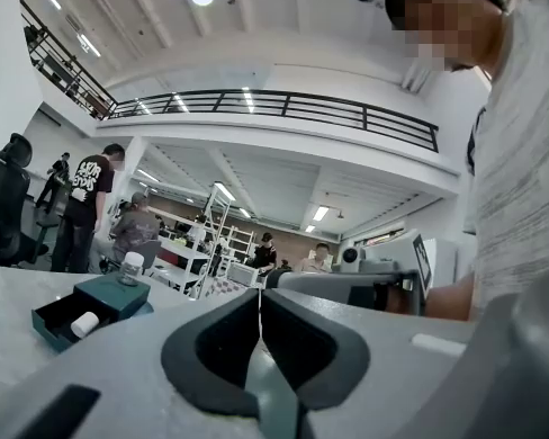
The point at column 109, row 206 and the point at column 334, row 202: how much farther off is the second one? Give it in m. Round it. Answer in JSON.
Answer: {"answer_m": 1.9}
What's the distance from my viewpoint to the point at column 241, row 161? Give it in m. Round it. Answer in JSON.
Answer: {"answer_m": 3.4}
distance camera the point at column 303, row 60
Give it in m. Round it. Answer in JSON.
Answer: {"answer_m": 2.9}
